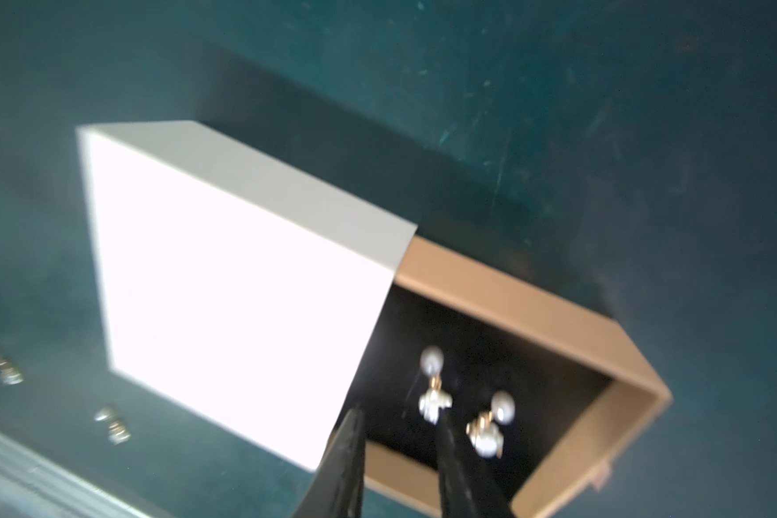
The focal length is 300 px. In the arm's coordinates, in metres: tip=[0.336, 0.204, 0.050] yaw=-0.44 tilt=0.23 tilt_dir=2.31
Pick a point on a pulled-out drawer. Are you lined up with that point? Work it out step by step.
Pulled-out drawer: pixel (512, 298)
Going straight down, the gripper lands at: (401, 383)
Error right in the picture ≈ 0.035 m
Error up in the picture ≈ 0.038 m
Picture right, in the arm's axes = (cos(yaw), sin(yaw)) = (cos(-0.44), sin(-0.44)) = (0.905, -0.426)
Picture up, in the arm's axes = (-sin(yaw), cos(yaw)) = (0.426, 0.905)
Move = error right * picture right + error up * picture up = 0.035 * (0.905, -0.426) + 0.038 * (0.426, 0.905) = (0.048, 0.019) m
Target = tip + move = (0.336, 0.204) + (0.048, 0.019) = (0.384, 0.223) m
Distance to move = sqrt(0.048^2 + 0.019^2) = 0.052 m
Lined up (within 0.02 m)? 0.052 >= 0.02, so no
